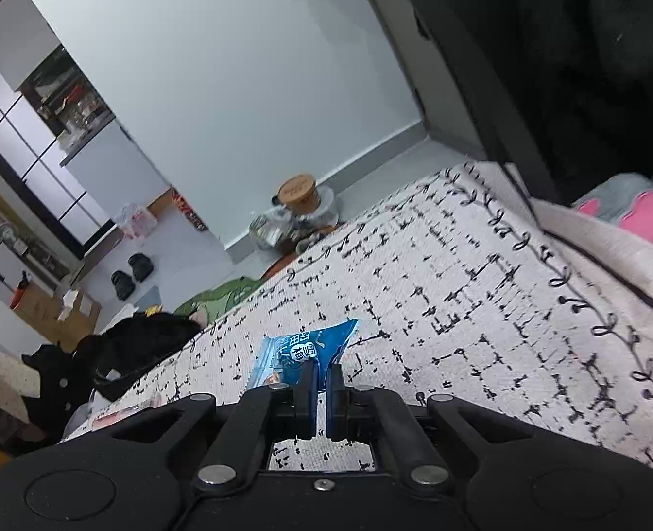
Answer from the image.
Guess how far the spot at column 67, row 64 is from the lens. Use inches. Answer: 73.4 inches
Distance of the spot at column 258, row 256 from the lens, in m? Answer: 1.370 meters
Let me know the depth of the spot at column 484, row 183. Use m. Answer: 0.317 meters
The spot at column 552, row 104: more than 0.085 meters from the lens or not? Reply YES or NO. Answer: YES
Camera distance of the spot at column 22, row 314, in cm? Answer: 138.6 centimeters
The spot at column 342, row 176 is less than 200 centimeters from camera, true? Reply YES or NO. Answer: YES
